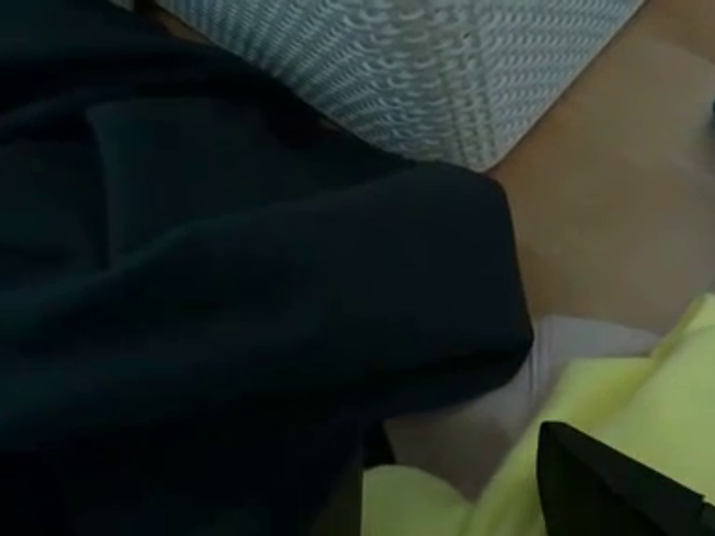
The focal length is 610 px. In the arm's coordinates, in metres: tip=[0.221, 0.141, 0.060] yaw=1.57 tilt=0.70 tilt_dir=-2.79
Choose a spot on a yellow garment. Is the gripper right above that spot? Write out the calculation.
Yellow garment: at (693, 408)
Going straight down, the gripper lands at: (491, 470)
Offset right in the image ≈ 0.045 m
Offset up in the image ≈ 0.008 m
Image right, in the arm's axes = (cos(yaw), sin(yaw)) = (cos(1.57), sin(1.57)) = (0.001, 1.000)
Image up, in the arm's axes = (-sin(yaw), cos(yaw)) = (-1.000, 0.001)
Move = offset right · image right + offset up · image up = 0.045 · (0.001, 1.000) + 0.008 · (-1.000, 0.001) = (-0.008, 0.045) m
Target = tip + move = (0.221, 0.141) + (-0.008, 0.045) = (0.213, 0.186) m
Distance to move = √((-0.008)² + 0.045²) = 0.046 m
Lined up (within 0.02 m)? 0.046 ≥ 0.02, so no
